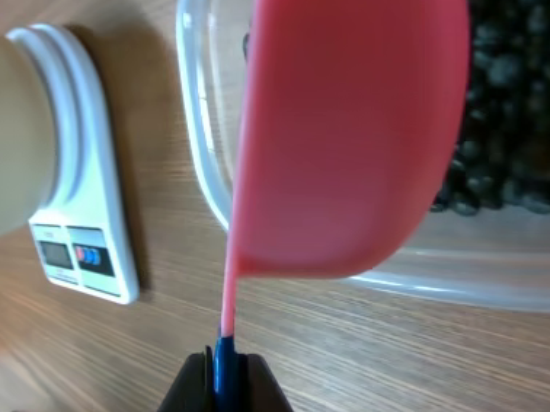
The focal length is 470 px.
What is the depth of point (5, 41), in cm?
32.3
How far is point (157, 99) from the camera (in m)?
0.305
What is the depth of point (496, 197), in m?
0.138
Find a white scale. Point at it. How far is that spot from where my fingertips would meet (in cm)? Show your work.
Where the fingertips would meet: pixel (227, 377), depth ~ 9.5 cm
White scale: pixel (79, 224), depth ~ 37.2 cm
Ahead = object depth - fingertip depth = 37.2 - 9.5 = 27.7 cm
Right of the fingertips ~ -11.7 cm
Down from the fingertips ~ -1.9 cm
Distance = sqrt(ahead**2 + right**2 + down**2) = sqrt(27.7**2 + (-11.7)**2 + (-1.9)**2) = 30.1 cm
